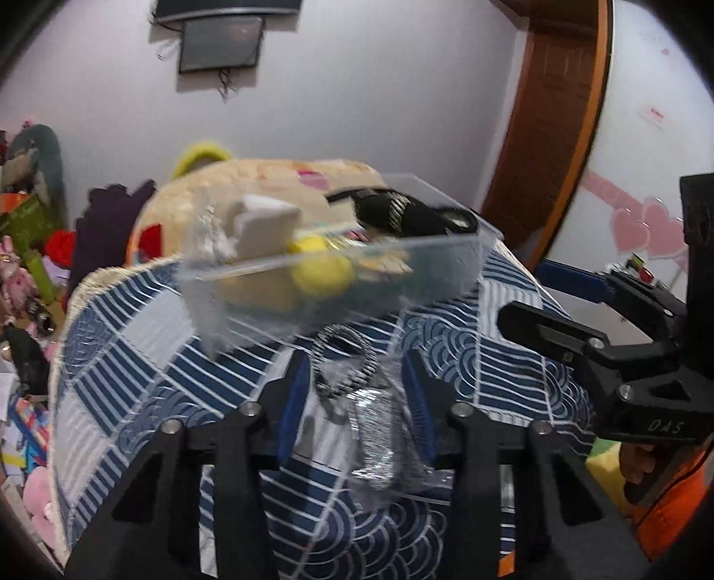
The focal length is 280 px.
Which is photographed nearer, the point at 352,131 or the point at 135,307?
the point at 135,307

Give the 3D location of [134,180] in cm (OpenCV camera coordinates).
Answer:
(-117.9, -57.1, 100.7)

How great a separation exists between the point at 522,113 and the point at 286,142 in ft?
5.94

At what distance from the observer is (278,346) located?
194 millimetres

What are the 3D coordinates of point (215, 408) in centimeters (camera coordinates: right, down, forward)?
(-9.3, 7.9, 15.0)

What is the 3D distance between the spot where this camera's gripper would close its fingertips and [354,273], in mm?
67

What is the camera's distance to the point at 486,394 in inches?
7.00

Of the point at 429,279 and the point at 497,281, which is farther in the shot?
the point at 497,281

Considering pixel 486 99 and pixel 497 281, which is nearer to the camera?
pixel 497 281

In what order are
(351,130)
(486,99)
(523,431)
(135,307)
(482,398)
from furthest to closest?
1. (486,99)
2. (351,130)
3. (135,307)
4. (482,398)
5. (523,431)

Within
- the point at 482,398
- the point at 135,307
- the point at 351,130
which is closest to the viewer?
the point at 482,398

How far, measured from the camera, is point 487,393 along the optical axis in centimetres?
17.8

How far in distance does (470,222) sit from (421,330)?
10.3 cm

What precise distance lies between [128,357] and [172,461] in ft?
0.58

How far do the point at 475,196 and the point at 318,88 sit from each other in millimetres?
1681

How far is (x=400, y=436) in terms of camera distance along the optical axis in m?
0.12

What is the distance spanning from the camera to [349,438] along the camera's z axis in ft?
0.49

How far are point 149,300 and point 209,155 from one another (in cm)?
128.6

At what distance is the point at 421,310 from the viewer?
0.24m

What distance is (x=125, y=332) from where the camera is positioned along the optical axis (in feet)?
0.58

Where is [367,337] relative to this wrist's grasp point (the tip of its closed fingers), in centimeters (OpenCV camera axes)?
(0.8, 0.4, 7.9)

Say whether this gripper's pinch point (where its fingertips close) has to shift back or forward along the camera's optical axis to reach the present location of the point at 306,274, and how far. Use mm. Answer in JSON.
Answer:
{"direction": "forward", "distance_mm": 35}

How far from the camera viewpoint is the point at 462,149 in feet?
5.98

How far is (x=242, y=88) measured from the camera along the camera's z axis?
39.60 inches

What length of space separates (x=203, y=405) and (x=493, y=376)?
21.4cm

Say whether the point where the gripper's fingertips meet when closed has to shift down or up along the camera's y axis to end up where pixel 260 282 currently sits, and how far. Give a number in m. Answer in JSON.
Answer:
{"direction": "up", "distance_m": 0.038}

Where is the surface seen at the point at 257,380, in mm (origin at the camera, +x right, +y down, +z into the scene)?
(-68, 63, 171)
